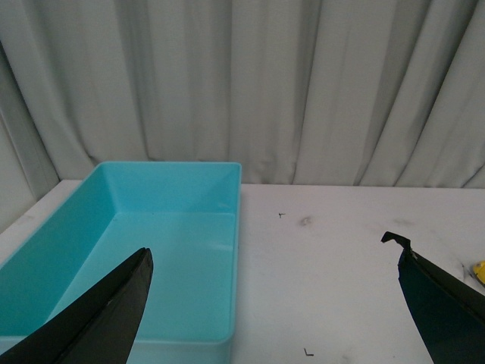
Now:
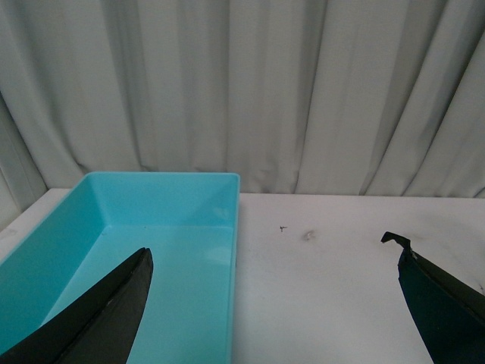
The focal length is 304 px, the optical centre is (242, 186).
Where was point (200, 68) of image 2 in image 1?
[202, 68]
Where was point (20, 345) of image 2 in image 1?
on the gripper
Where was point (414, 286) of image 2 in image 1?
on the gripper
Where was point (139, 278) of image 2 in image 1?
on the gripper
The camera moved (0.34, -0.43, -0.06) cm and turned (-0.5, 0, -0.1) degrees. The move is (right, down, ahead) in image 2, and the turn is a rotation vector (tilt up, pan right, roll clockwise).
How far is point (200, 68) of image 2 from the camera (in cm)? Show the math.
Match in image 1: (202, 68)
Lens distortion: small
Corrected for the turn = (202, 68) rotated by (0.5, 0, 0.1) degrees = (202, 65)
Parallax in y = 65 - 68 = -3 px, too small to triangulate
Depth by eye ≈ 46.6 cm
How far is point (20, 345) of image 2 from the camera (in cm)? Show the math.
Match in image 1: it moves with the camera, so can't triangulate
Depth by eye ≈ 6.1 cm
